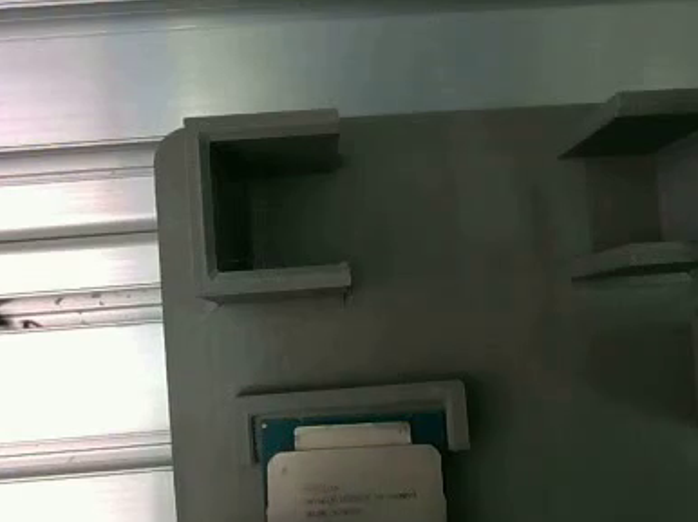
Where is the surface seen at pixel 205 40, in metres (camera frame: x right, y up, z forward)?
(-0.039, 0.060, 0.198)

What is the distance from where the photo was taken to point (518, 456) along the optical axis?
188 mm

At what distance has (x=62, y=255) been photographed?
193 mm

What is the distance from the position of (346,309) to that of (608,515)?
0.293 feet

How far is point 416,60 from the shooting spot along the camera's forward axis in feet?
0.656

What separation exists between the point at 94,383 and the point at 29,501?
1.41 inches

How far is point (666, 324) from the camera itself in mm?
193

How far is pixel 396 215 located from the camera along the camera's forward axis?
19.1cm

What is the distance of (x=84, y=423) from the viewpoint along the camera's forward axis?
0.620 ft

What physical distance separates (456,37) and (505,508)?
0.129m

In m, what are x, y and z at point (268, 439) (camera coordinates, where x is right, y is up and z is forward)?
(-0.020, -0.044, 0.173)

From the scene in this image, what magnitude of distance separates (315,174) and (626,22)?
0.322 ft

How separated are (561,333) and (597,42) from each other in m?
0.082

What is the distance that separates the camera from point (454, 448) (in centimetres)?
17.5

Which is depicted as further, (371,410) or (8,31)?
(8,31)

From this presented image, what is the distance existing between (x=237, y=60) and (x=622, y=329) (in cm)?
12.7

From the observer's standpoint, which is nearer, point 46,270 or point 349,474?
point 349,474

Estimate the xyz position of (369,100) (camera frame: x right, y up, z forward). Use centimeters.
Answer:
(0.6, 4.4, 19.8)

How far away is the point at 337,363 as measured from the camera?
7.38 inches

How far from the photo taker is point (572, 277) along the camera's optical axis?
0.190m
